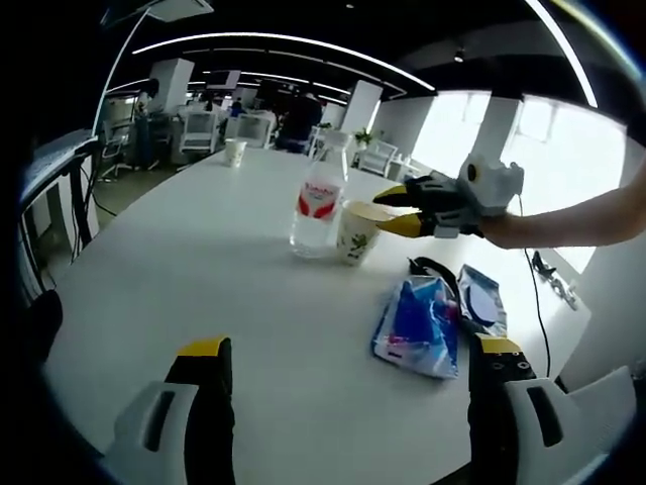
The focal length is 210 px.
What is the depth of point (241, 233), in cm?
30.0
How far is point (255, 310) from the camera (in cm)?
19.7
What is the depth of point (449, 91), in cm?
299.9
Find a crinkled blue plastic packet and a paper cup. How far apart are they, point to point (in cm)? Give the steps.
Crinkled blue plastic packet: at (416, 335), depth ≈ 20.7 cm
Paper cup: at (357, 234), depth ≈ 29.1 cm
Offset across the image ≈ 12.6 cm
Depth offset = 29.1 - 20.7 = 8.4 cm
Total distance = √(offset across the image² + depth offset²) = √(12.6² + 8.4²) = 15.1 cm
